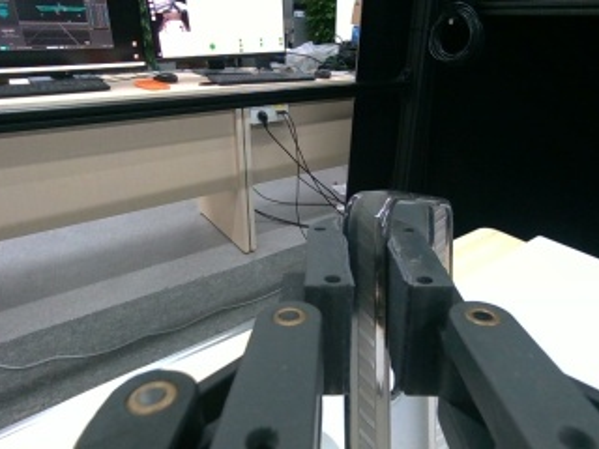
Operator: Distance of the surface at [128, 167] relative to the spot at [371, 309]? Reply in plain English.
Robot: Close to 1560 millimeters.
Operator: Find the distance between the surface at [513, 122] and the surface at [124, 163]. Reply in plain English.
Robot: Straight line: 1314 millimeters.
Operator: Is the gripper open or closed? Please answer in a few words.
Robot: Closed on a transparent object
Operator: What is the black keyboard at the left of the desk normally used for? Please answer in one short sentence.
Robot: It is used for typing text and commands into a computer.
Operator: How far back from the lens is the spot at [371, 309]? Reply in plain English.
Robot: Roughly 95 millimeters.
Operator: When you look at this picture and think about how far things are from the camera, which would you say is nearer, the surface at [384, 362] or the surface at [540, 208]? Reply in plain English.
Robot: Closer: the surface at [384, 362]
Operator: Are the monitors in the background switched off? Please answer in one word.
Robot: No
